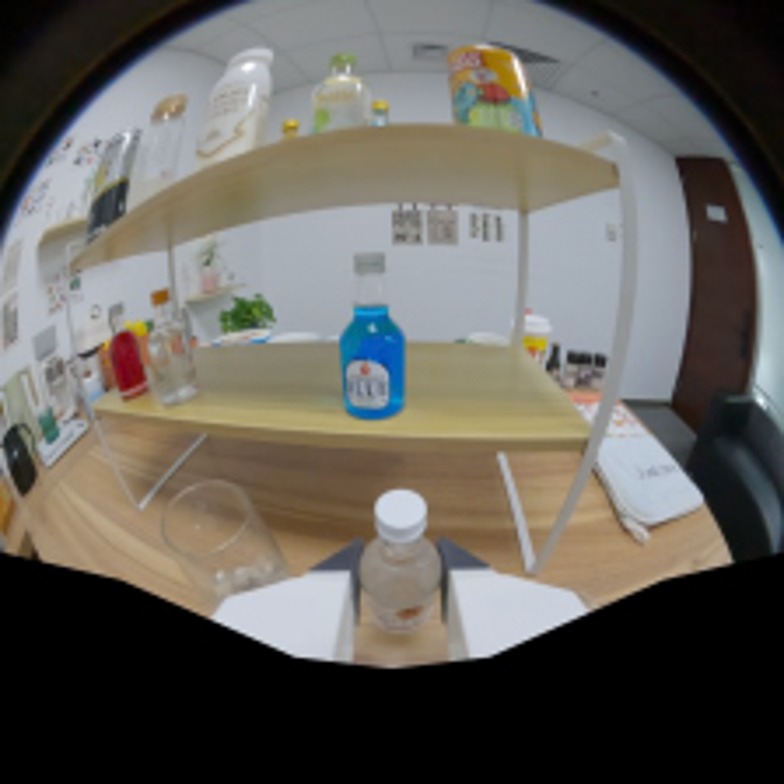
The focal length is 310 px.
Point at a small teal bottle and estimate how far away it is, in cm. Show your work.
Position in the image: (372, 348)
Opposite edges: (372, 253), (372, 418)
Size in the image = 418 - 253 = 165 px
Actual size ~ 9.7 cm
Depth = focal length * actual size / size in the image = 310 * 9.7 / 165 = 18.2 cm
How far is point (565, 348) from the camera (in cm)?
191.7
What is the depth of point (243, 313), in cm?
131.0
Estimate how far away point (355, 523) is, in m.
0.304
